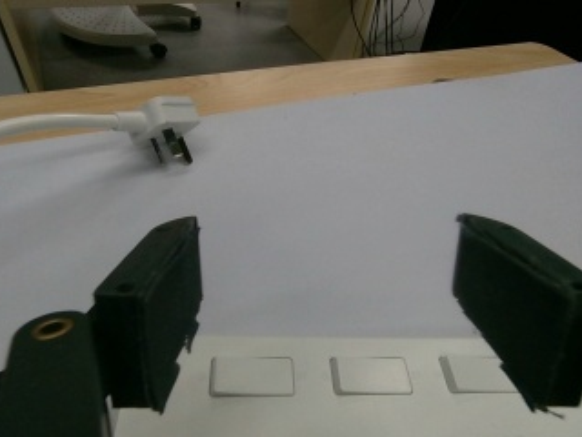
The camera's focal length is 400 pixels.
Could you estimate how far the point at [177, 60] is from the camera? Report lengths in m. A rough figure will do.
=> The depth is 1.64 meters.
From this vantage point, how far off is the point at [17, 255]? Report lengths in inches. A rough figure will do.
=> About 7 inches.
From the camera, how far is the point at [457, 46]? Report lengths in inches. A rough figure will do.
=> Somewhere near 50 inches.
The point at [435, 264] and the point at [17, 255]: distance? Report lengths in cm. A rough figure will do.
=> It's about 22 centimeters.
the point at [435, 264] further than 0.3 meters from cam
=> Nope.
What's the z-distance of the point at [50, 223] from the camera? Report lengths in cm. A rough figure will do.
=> Estimated at 21 centimeters.
